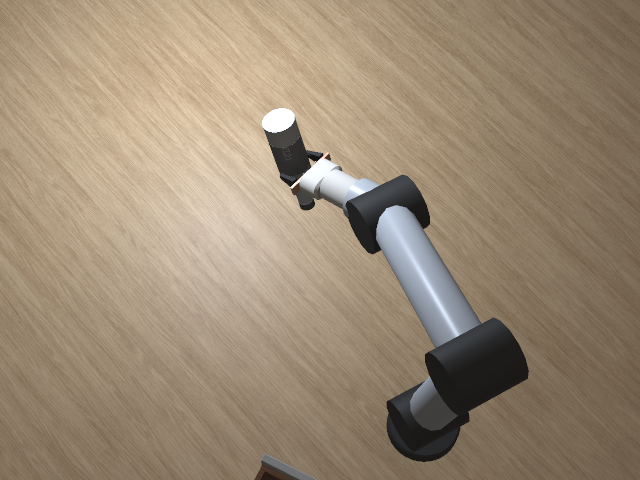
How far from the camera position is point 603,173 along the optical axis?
226.9 cm

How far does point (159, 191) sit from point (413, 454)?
0.747 m

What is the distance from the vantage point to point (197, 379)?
6.760 feet

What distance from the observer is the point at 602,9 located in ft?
8.054

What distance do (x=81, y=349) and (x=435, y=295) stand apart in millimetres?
777

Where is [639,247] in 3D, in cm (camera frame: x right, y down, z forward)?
(64.4, 1.5, 219.4)

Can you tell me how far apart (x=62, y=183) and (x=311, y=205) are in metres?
0.537

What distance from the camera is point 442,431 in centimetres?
190.6

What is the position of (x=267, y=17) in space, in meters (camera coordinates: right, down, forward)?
(-0.117, -0.497, 2.433)

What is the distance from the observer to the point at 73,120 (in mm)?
2308

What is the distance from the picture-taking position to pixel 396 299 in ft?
7.013

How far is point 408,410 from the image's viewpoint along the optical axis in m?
1.889

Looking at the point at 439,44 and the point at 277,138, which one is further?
the point at 439,44

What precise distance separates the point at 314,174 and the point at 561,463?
2.288 ft

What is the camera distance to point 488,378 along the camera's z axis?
1520mm

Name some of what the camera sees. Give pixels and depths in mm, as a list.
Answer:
- bottle (288, 149): 1953 mm

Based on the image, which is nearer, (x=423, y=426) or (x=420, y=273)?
(x=420, y=273)

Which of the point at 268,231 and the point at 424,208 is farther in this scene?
the point at 268,231
